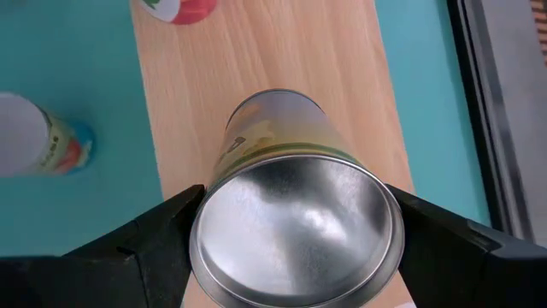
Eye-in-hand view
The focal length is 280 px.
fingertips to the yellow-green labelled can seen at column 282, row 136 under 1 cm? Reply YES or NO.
NO
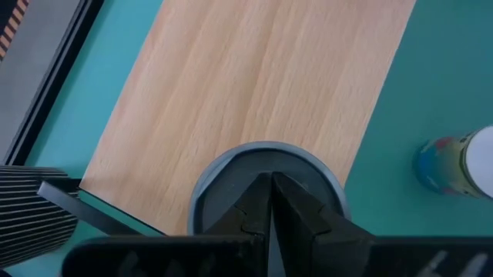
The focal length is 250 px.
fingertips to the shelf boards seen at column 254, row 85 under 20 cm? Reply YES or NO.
YES
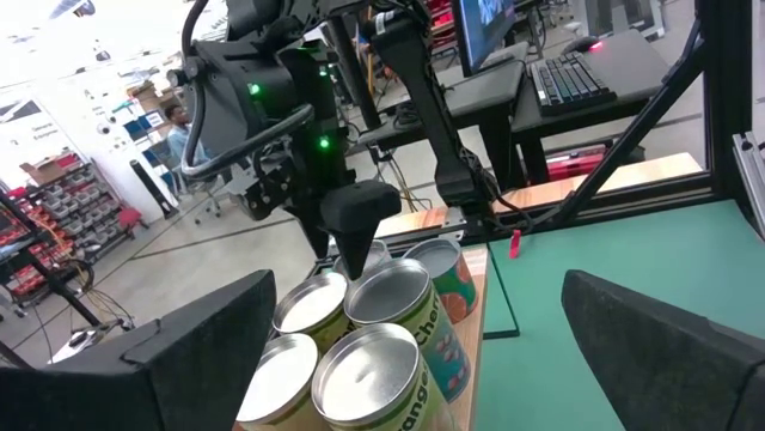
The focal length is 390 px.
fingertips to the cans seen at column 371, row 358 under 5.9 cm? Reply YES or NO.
NO
